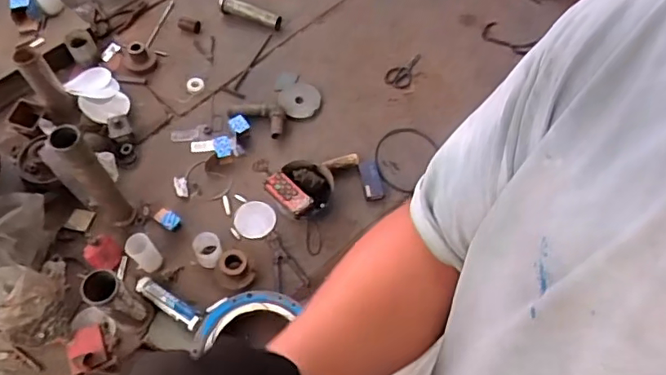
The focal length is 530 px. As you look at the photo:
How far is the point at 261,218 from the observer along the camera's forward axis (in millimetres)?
1884

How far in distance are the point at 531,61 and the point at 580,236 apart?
11.4cm

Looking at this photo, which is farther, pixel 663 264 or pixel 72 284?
pixel 72 284

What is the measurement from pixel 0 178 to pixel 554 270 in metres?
1.891

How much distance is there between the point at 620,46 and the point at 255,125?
6.329ft

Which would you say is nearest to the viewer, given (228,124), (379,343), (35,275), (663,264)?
(663,264)

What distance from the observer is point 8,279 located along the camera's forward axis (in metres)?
1.622

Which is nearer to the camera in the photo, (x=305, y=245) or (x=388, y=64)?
(x=305, y=245)

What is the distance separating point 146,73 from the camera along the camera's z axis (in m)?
2.351

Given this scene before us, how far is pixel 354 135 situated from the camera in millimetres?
2075

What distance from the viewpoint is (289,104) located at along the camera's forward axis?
2.220m

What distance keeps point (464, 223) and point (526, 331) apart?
12.6cm

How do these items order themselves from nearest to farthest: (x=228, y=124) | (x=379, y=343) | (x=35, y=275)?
(x=379, y=343)
(x=35, y=275)
(x=228, y=124)

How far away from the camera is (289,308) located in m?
1.599

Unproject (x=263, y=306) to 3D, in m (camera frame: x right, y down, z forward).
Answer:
(-0.207, 0.355, 1.583)

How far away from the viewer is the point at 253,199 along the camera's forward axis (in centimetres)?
196.5

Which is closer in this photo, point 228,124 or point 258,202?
point 258,202

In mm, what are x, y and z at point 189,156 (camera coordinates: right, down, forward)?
(-560, -123, 2082)

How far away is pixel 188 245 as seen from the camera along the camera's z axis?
182.8 centimetres

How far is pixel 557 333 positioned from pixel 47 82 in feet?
7.386

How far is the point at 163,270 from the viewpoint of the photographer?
176.0cm

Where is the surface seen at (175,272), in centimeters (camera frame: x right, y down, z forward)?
(-52.1, 28.3, 176.8)

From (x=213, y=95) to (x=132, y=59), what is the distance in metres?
0.454
